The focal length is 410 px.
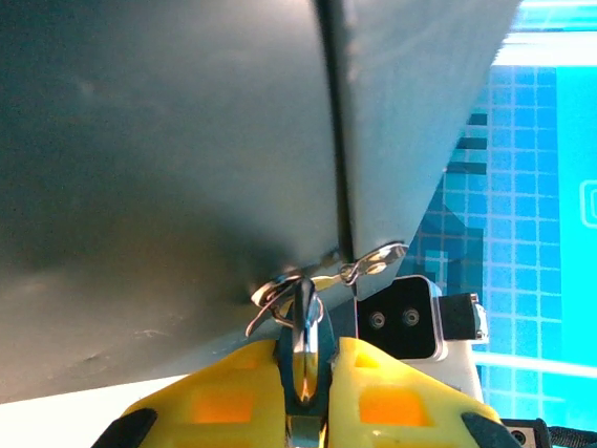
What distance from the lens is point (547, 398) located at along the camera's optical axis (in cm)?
57.2

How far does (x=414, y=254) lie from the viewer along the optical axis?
0.644 metres

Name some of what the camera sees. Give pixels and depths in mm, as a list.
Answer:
- padlock (303, 355): 70 mm

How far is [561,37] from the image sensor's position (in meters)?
0.641

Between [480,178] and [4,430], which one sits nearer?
[4,430]

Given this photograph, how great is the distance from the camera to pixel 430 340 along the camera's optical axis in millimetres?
199

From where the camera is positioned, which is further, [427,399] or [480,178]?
[480,178]

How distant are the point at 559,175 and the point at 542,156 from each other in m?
0.039

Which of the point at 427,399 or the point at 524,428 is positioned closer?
the point at 427,399

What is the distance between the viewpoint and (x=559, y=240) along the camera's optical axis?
0.612 meters

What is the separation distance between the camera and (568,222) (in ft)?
2.015

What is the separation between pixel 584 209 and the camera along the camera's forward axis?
614 millimetres

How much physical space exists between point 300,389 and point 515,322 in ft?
2.065

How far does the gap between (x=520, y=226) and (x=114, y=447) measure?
681 millimetres

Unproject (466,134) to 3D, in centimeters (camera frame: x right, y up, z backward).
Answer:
(27.9, 14.8, -67.1)

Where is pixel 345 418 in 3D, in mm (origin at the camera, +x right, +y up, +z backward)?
(7, -29, -62)

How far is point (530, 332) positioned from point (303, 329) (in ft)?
2.097

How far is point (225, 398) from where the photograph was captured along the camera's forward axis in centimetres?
6.9
